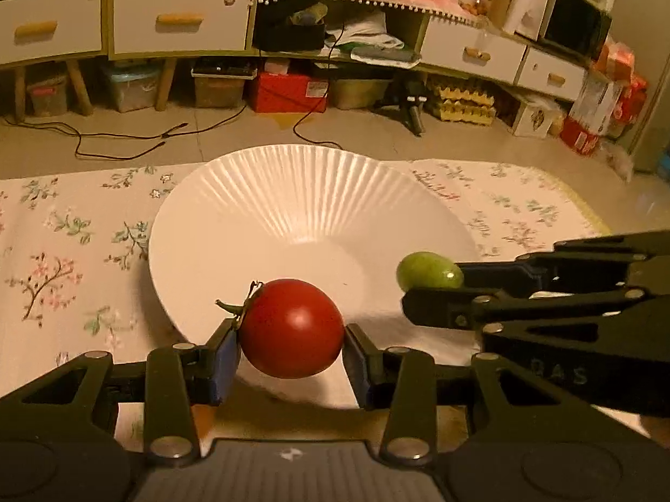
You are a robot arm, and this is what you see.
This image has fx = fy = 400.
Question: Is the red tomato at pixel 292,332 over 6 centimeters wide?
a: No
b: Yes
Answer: a: No

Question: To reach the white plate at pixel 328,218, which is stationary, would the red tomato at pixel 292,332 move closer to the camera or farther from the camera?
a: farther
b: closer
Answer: a: farther

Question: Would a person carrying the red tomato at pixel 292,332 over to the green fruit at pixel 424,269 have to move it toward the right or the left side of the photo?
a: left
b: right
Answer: b: right

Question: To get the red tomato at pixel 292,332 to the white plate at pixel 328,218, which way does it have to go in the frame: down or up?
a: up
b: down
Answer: a: up

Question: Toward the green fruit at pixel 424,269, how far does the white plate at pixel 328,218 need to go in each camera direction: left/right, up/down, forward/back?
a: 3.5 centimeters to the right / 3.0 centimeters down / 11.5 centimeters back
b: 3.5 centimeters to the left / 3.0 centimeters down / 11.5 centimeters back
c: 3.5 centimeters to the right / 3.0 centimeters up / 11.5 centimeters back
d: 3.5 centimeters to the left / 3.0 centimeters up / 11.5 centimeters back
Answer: a: 3.5 centimeters to the right / 3.0 centimeters down / 11.5 centimeters back

